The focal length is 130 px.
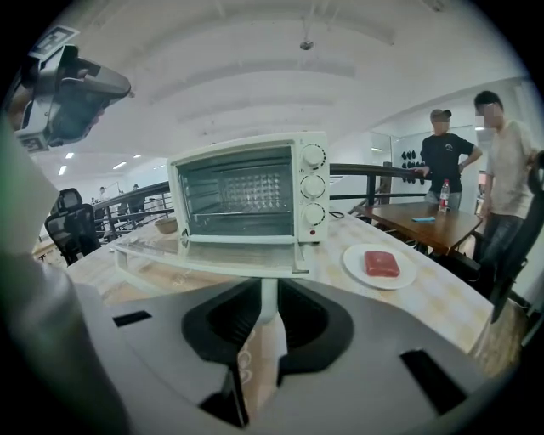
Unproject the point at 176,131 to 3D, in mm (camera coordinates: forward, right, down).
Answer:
(3501, -3524, -3047)

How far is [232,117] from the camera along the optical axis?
147.59 inches

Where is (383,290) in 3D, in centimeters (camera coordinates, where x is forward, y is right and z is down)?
(15.5, 18.4, 12.5)

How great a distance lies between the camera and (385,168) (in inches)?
31.31

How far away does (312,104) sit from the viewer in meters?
3.319

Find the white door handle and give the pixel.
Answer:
(267,299)

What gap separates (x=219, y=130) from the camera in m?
4.298

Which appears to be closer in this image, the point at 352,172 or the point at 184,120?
the point at 352,172

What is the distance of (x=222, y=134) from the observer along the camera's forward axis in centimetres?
456.0

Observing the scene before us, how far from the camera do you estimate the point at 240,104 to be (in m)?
3.225

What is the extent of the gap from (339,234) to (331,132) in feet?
16.731

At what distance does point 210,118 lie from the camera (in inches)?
140.38

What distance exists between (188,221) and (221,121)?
201.80 inches

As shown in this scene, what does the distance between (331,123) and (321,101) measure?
3.121ft

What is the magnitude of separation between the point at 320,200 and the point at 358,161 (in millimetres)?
4003

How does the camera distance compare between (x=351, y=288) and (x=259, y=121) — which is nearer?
(x=351, y=288)

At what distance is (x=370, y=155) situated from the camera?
2.930m

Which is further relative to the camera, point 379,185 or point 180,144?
point 180,144
